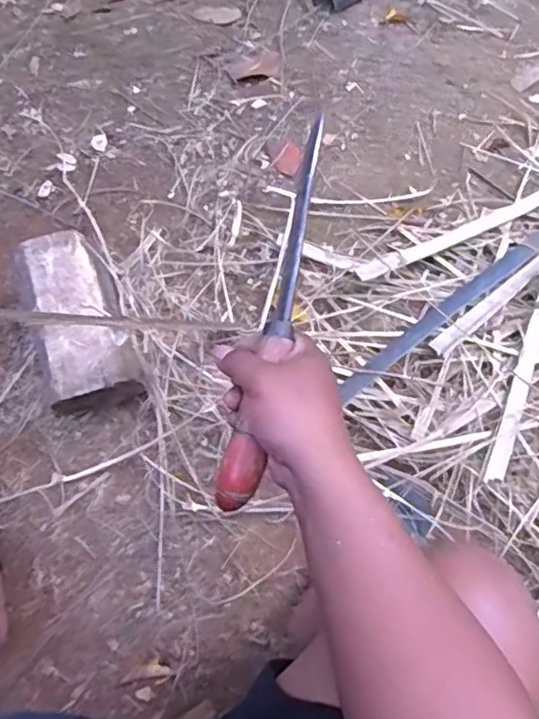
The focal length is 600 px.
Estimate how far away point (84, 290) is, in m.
0.881
